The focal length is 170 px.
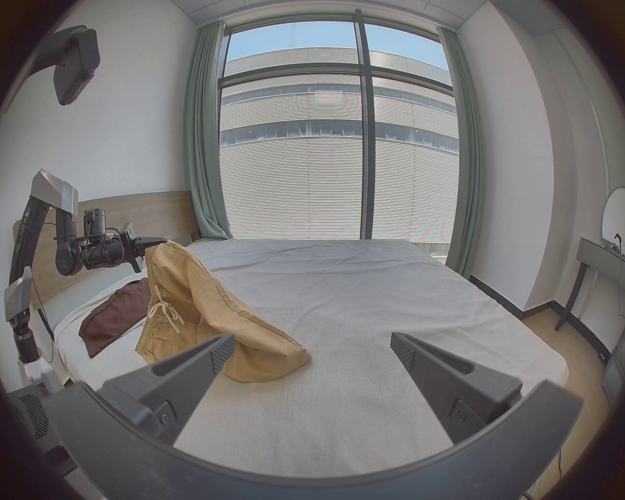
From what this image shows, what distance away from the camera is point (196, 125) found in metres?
1.09

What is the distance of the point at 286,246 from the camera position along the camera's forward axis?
1.26 metres

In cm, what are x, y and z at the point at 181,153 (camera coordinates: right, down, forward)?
(-123.6, -91.4, 121.0)

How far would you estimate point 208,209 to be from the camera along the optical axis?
4.418 ft

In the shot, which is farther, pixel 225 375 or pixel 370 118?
pixel 370 118

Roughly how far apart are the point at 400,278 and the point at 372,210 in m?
0.82

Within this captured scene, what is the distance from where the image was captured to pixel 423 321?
0.45 metres

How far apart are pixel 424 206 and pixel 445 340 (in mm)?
1378

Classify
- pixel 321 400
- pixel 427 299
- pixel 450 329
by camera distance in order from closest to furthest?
1. pixel 321 400
2. pixel 450 329
3. pixel 427 299

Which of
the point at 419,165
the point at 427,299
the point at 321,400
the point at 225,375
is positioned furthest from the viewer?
the point at 419,165

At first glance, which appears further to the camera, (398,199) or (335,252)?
(398,199)

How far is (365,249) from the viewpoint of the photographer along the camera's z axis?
1178 millimetres

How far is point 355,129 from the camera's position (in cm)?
130.4

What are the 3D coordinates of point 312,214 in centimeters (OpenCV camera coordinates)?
(0.4, -32.9, 152.2)

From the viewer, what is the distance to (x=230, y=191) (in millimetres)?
1429

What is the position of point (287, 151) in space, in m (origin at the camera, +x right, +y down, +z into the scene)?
(-0.215, -0.872, 1.353)

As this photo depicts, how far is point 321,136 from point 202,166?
1.08 metres

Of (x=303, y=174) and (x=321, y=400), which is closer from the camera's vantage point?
(x=321, y=400)

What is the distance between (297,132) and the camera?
1308mm

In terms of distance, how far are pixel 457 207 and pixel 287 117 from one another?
1769mm

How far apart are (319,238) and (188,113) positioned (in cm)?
173.5

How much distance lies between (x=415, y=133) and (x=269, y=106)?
135.6cm

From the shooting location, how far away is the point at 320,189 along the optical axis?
4.795ft
